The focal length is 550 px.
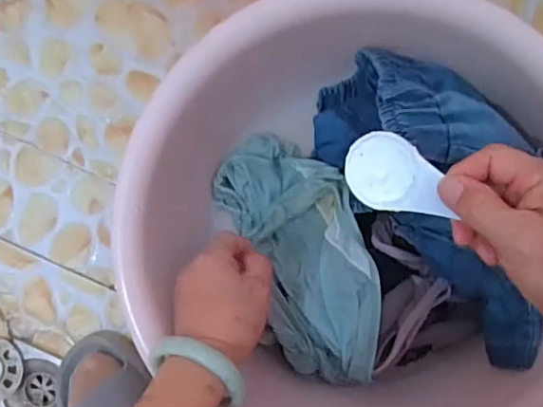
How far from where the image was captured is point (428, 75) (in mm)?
474

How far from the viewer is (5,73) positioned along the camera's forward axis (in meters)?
0.626

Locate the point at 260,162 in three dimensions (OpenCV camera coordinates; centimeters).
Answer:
(-1.0, -3.9, 54.6)

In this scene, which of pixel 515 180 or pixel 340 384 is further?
pixel 340 384

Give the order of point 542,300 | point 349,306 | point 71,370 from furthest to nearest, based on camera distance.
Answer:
point 71,370, point 349,306, point 542,300

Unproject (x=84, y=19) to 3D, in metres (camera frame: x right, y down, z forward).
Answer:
(-0.195, -0.190, 0.611)

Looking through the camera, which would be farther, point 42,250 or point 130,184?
point 42,250

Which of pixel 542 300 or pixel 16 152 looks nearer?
pixel 542 300

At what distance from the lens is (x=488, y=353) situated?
481 mm

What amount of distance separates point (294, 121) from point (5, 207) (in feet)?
1.093

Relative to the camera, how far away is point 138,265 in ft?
1.490

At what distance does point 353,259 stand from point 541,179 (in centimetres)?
21.3

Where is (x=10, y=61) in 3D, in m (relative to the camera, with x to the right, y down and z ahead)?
(-0.278, -0.150, 0.627)

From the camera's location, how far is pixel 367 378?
18.64 inches

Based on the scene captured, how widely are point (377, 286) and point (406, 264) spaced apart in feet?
0.129

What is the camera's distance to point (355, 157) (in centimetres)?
36.1

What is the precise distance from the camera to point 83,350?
59.5 centimetres

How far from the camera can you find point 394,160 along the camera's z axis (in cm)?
35.9

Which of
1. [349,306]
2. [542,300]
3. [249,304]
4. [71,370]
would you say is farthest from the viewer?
[71,370]

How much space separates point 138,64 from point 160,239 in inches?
9.13

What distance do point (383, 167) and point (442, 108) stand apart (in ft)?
0.321

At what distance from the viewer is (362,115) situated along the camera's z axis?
486mm

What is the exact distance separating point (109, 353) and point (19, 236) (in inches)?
6.48
